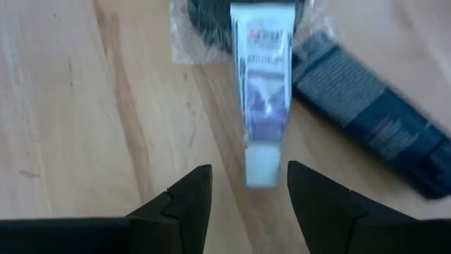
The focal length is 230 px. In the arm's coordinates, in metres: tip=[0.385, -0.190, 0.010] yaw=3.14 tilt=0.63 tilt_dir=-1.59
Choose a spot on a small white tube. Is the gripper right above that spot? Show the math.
Small white tube: at (262, 92)
Spot straight below the gripper: (248, 169)
Offset right in the picture ~ 0.007 m
Offset up in the picture ~ 0.036 m
Picture right, in the arm's axes = (cos(yaw), sin(yaw)) = (cos(3.14), sin(3.14)) = (-1.000, 0.002)
Picture up, in the arm's axes = (-sin(yaw), cos(yaw)) = (-0.002, -1.000)
Move = offset right * picture right + offset up * picture up = 0.007 * (-1.000, 0.002) + 0.036 * (-0.002, -1.000) = (-0.007, -0.036) m
Target = tip + move = (0.385, -0.190) + (-0.007, -0.036) = (0.378, -0.226) m
Length of the move = sqrt((-0.007)**2 + (-0.036)**2) = 0.037 m
Lined up (within 0.02 m)? 0.037 >= 0.02, so no
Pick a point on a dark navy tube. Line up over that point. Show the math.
Dark navy tube: at (373, 121)
Spot straight below the gripper: (248, 169)
Offset right in the picture ~ 0.056 m
Offset up in the picture ~ 0.020 m
Picture right, in the arm's axes = (cos(yaw), sin(yaw)) = (cos(3.14), sin(3.14)) = (-1.000, 0.002)
Picture up, in the arm's axes = (-sin(yaw), cos(yaw)) = (-0.002, -1.000)
Move = offset right * picture right + offset up * picture up = 0.056 * (-1.000, 0.002) + 0.020 * (-0.002, -1.000) = (-0.056, -0.020) m
Target = tip + move = (0.385, -0.190) + (-0.056, -0.020) = (0.329, -0.210) m
Length of the move = sqrt((-0.056)**2 + (-0.020)**2) = 0.059 m
Lined up to begin with (within 0.02 m)? 0.059 >= 0.02, so no
